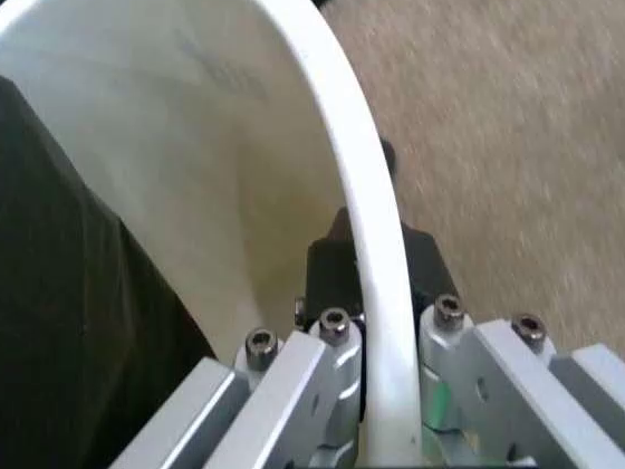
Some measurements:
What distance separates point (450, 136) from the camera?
About 38.0 centimeters
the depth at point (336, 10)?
About 48.1 centimeters
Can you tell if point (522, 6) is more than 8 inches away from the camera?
Yes
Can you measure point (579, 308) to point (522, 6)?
About 24.9 centimeters
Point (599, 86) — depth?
About 33.3 centimeters
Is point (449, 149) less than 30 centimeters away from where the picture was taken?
No
